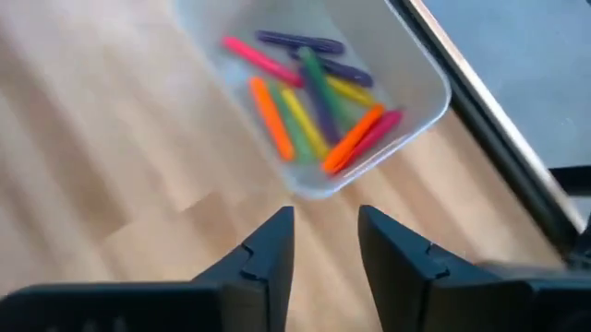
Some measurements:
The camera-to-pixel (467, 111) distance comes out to 28.3 cm.
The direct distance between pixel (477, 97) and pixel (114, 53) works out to 35.3 cm.
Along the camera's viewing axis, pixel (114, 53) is 28.9 cm out.
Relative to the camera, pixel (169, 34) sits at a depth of 29.2 cm.
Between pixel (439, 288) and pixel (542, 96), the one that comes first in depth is pixel (439, 288).
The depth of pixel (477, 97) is 28.1 cm.
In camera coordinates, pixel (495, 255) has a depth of 28.4 cm.
